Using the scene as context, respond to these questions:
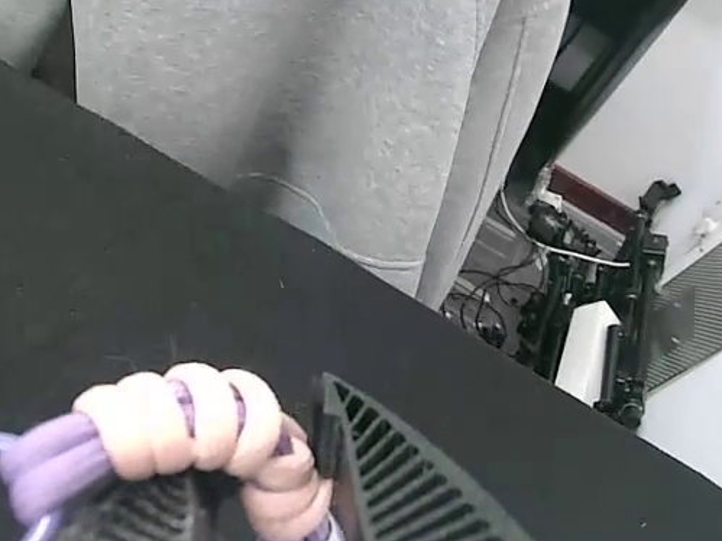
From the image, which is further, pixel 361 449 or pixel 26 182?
pixel 26 182

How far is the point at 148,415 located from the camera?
0.098 m

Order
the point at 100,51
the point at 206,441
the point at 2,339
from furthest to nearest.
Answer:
the point at 100,51, the point at 2,339, the point at 206,441

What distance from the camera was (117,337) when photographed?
29.4cm

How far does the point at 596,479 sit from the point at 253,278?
0.678 feet

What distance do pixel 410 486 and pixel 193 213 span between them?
27.2 centimetres

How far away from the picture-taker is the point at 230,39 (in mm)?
372

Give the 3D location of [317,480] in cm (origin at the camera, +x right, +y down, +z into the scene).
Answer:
(-0.8, 3.9, 11.8)

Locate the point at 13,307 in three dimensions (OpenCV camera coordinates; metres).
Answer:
(-0.152, 0.016, 0.286)

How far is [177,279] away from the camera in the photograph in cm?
32.0

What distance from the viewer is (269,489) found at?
113 mm

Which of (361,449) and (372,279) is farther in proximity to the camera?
(372,279)

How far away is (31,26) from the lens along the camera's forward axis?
0.392 metres

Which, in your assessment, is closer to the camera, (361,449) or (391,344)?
(361,449)

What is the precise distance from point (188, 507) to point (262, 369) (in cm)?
21.4

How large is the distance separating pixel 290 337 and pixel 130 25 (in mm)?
200

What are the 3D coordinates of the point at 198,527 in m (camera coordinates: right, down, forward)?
(-0.024, 0.038, 0.094)

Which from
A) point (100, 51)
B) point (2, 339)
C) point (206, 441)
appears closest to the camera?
point (206, 441)

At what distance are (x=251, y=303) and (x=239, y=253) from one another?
1.17 inches

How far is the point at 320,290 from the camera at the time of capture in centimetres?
34.4

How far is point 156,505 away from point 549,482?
0.897ft

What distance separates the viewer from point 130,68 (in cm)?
38.4

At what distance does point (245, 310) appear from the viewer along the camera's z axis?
323 millimetres
